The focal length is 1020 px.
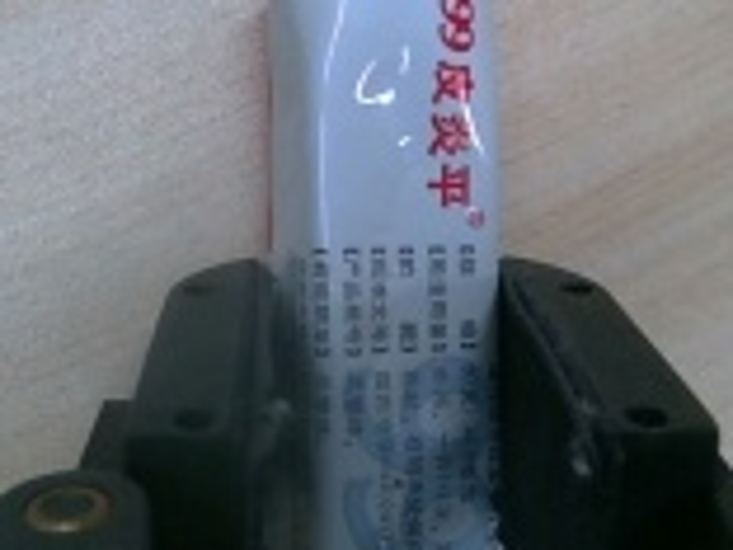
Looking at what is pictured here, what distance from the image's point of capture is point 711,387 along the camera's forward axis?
0.405 feet

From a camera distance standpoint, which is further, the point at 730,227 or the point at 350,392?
the point at 730,227

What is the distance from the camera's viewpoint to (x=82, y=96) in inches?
4.28

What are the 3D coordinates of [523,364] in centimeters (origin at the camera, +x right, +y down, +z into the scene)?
(1.3, 0.8, 8.7)

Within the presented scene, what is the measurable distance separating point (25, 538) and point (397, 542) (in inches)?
1.45

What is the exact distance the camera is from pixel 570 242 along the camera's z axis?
0.120 metres

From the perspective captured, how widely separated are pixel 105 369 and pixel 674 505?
0.202ft

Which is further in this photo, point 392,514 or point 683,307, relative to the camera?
point 683,307

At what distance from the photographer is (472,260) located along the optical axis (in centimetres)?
9.1

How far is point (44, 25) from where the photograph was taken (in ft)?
0.354

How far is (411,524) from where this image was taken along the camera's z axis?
0.296 feet

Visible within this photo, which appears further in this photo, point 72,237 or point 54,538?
point 72,237

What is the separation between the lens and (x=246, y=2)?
112mm

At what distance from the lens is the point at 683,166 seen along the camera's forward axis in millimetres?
123

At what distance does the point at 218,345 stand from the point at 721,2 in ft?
0.258

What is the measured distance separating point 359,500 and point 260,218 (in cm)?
3.6

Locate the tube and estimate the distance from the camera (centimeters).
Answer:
[378,101], 8.9 centimeters

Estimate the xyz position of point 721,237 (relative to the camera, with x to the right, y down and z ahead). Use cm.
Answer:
(4.1, -0.4, 12.4)
